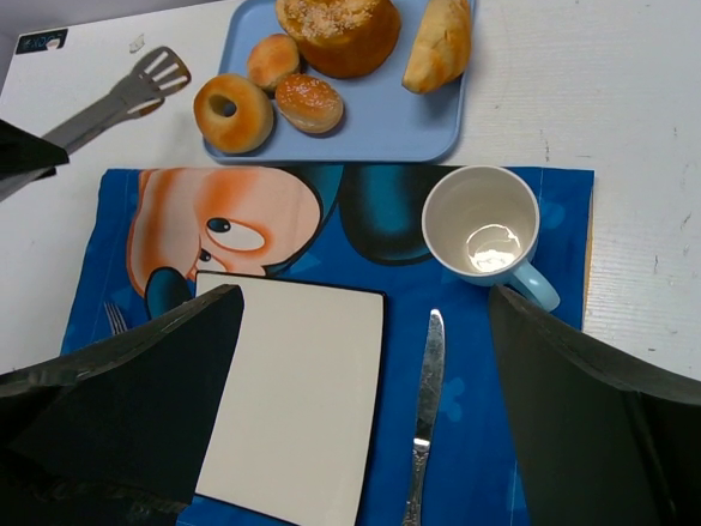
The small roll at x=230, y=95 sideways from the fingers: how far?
Left: 6.4 in

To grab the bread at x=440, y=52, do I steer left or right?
Right

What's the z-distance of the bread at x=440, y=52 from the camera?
16.2 in

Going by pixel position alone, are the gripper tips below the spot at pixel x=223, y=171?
Yes

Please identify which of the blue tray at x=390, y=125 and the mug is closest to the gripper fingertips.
The mug

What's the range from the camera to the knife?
16.2 in

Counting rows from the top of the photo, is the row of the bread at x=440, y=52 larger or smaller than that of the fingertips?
Smaller

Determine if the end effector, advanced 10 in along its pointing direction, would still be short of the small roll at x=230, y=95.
Yes

